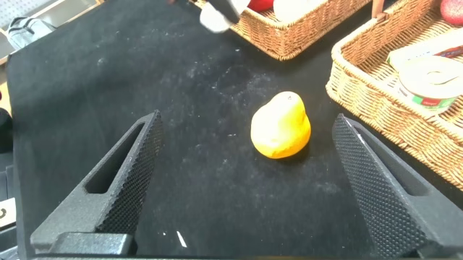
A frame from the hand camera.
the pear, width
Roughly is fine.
7 cm.

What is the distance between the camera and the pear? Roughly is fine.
26 cm.

